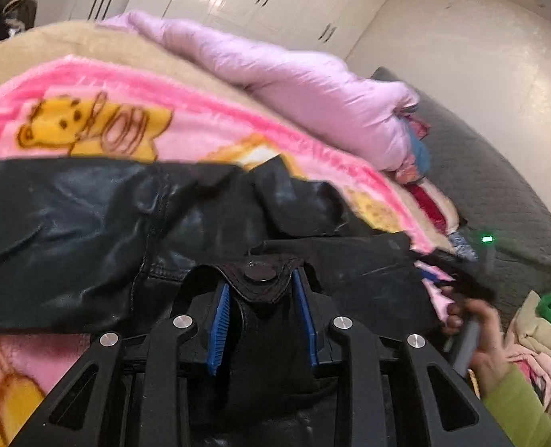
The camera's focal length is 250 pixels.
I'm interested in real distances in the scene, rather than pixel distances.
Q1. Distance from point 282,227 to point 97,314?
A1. 8.1 inches.

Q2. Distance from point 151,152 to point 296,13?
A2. 100.7 inches.

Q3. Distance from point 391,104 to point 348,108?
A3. 8.2 inches.

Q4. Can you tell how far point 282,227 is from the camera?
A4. 10.8 inches.

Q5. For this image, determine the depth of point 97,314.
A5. 4.2 inches.

